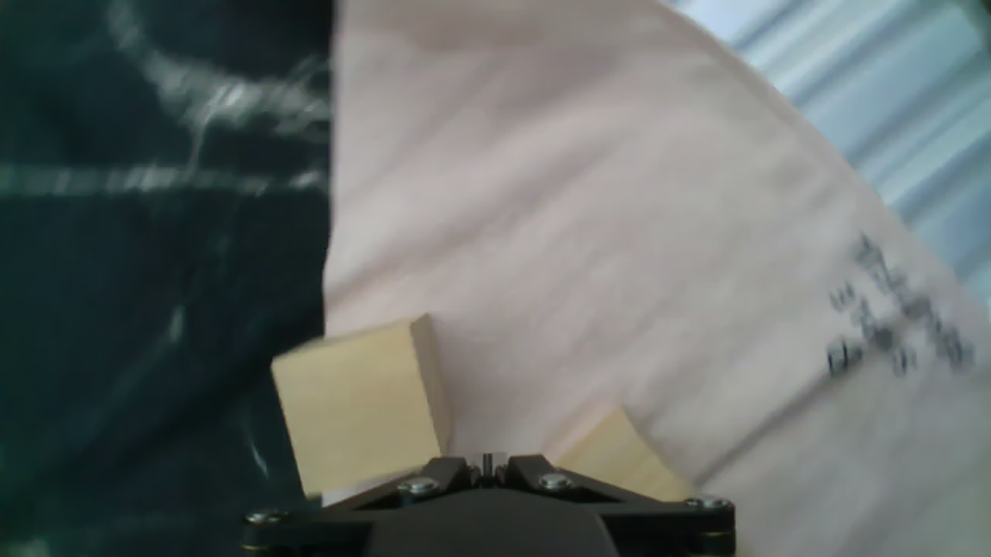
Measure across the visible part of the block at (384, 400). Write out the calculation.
Real span ≈ 6.9 cm
Edge pixels: (287, 425), (442, 386)
Span in pixels = √((442 − 287)² + (425 − 386)²) = 160 px
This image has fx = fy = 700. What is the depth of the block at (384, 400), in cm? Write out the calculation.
Depth = focal length × real span / span in pixels = 700 × 6.9 / 160 = 30.2 cm
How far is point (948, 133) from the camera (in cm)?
34.1
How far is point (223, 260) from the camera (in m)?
0.353
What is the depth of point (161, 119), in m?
0.352
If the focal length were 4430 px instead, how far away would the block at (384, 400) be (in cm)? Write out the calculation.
Depth = focal length × real span / span in pixels = 4430 × 6.9 / 160 = 191.0 cm
